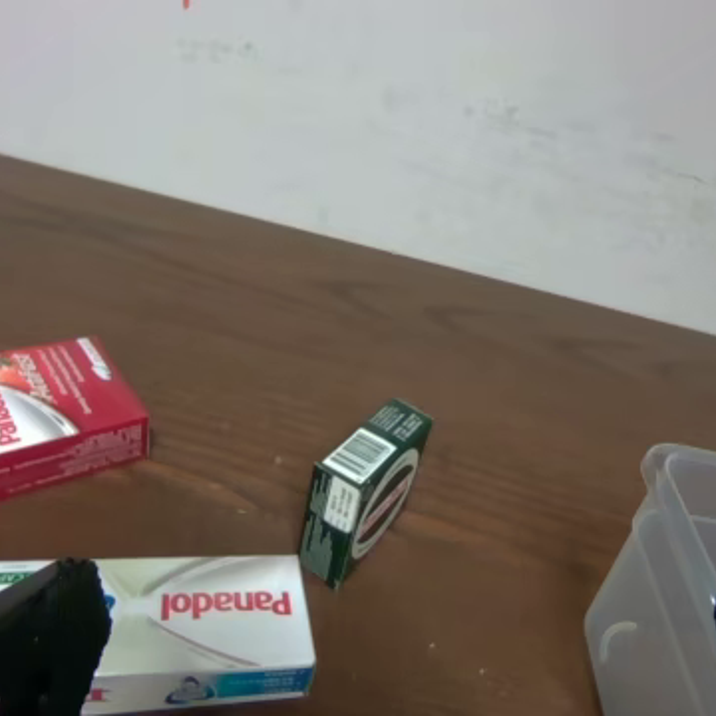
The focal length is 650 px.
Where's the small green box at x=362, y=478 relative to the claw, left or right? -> left
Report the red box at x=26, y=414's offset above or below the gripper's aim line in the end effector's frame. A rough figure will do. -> down by 8 cm
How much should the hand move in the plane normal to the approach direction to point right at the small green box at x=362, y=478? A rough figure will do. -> left by 1 cm, down by 8 cm
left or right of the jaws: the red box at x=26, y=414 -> left
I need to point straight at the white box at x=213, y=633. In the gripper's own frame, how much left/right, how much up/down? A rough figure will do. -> left by 6 cm, down by 12 cm
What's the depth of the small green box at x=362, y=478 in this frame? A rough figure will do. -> 26 cm
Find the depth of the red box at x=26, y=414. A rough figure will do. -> 29 cm
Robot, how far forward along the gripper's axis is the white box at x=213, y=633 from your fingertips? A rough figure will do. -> 9 cm
